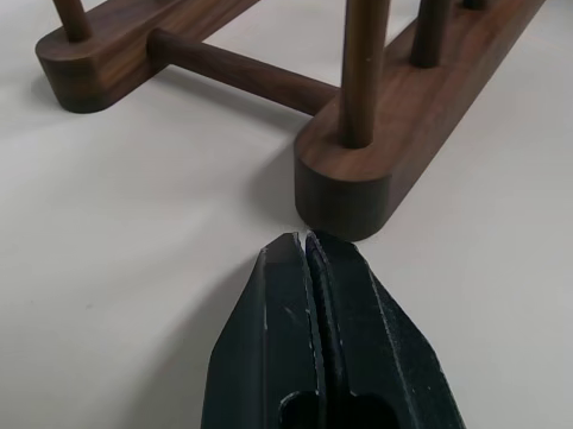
- Work out which of the spot at (200, 69) and the spot at (441, 215) is closer to the camera.
- Comparing how far the spot at (200, 69) and the spot at (441, 215) are from the camera, the nearer is the spot at (441, 215).
- The spot at (507, 50) is how far from the camera?
- The spot at (507, 50) lies at roughly 6.5 inches from the camera.
- Does the spot at (208, 140) sit beyond the 8.4 inches mark from the camera?
- Nope.
- If I'm looking through this camera, how far away is the spot at (38, 323)?
- In this image, the depth of the spot at (38, 323) is roughly 3.9 inches.
- The spot at (466, 27) is how far from the camera?
- The camera is separated from the spot at (466, 27) by 5.5 inches.
- For the log: distance between the spot at (208, 140) and the spot at (441, 215)?
- Straight-line distance, the spot at (208, 140) to the spot at (441, 215): 2.7 inches.
